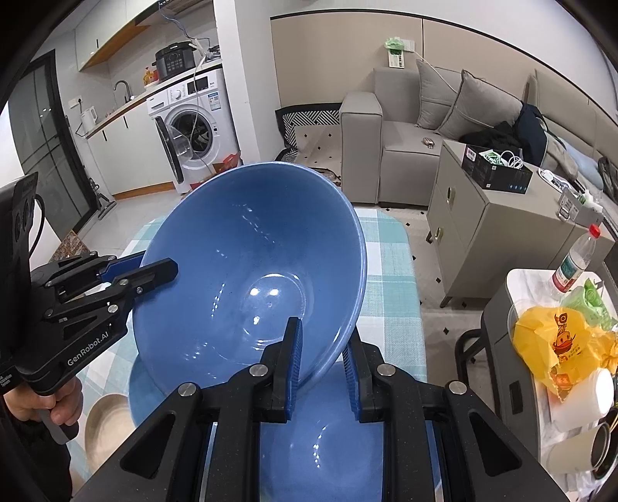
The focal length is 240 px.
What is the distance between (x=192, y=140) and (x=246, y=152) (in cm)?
39.4

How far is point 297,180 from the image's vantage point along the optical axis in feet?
0.50

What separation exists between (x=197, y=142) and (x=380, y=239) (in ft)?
4.69

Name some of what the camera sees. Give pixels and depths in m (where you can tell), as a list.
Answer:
- grey cabinet [483,216]: 0.459 m
- teal checked table [390,270]: 0.374 m
- yellow bag [556,340]
- tan bowl [104,417]
- side table [518,282]: 0.429 m
- large blue bowl [251,270]: 0.195 m

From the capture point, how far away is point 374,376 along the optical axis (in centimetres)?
7.4

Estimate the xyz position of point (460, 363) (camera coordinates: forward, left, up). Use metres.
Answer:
(0.630, -0.460, -0.313)

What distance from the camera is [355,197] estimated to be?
118.2cm

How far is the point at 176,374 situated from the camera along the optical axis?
121mm

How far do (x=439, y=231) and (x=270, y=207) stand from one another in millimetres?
756

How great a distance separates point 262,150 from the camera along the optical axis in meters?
1.35

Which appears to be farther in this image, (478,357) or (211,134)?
(211,134)

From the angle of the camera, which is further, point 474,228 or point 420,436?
point 474,228

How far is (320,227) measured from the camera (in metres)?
0.15

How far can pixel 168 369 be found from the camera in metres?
0.12

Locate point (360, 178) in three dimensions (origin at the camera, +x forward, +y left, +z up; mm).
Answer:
(1093, -197, 436)

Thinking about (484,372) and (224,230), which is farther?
(484,372)

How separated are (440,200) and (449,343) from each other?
51.7 cm

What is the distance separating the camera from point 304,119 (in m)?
1.53
